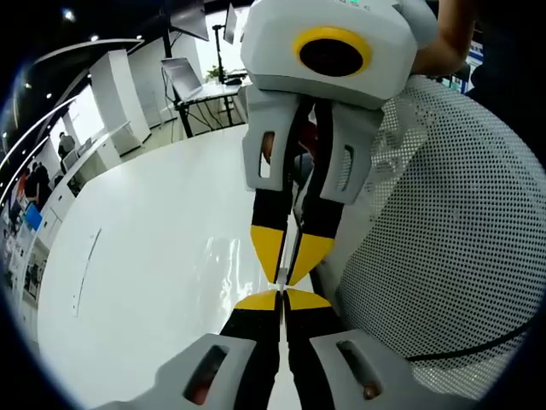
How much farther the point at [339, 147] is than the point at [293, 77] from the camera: 3.1 cm.
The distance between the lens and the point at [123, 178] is 54.9 cm.
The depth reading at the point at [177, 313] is 21.0 cm.
